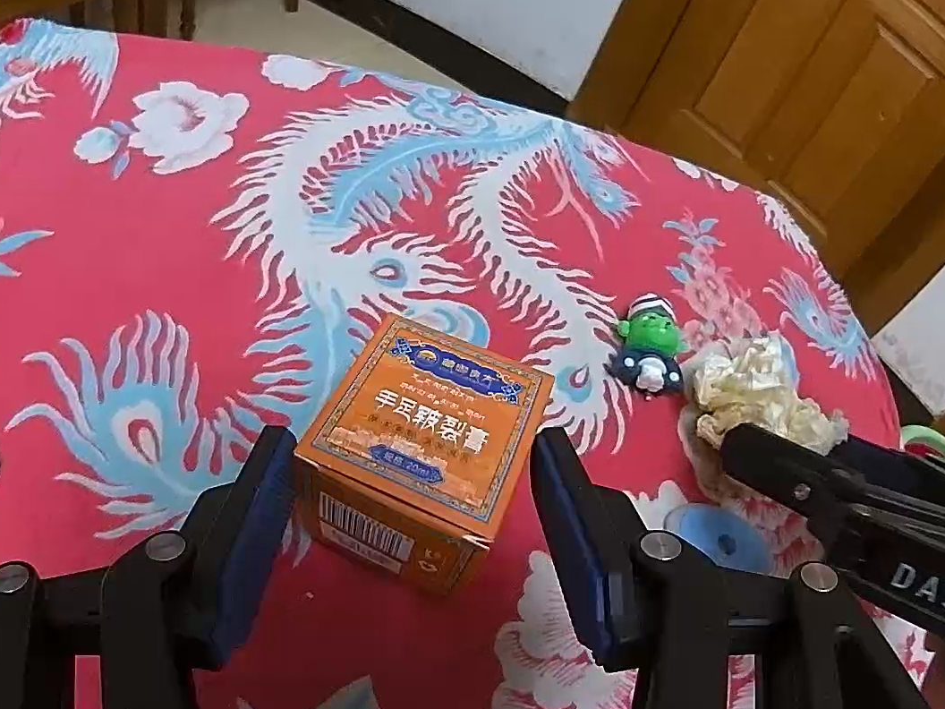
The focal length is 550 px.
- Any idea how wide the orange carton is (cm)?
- Around 4.3 centimeters.
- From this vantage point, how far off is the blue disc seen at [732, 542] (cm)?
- Around 16.6 centimeters.
